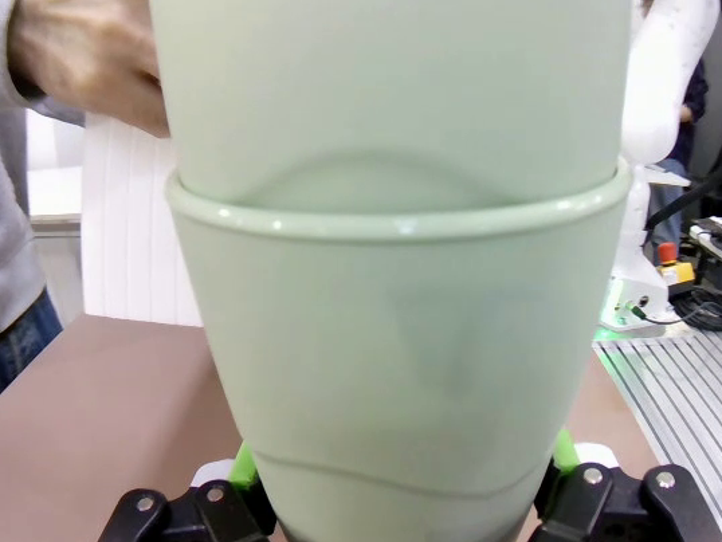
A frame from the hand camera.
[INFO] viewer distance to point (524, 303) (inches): 2.4
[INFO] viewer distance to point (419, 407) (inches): 2.7
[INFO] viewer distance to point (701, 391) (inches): 23.7
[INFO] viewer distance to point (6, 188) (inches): 18.6
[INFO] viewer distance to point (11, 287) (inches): 19.4
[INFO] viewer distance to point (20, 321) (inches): 20.3
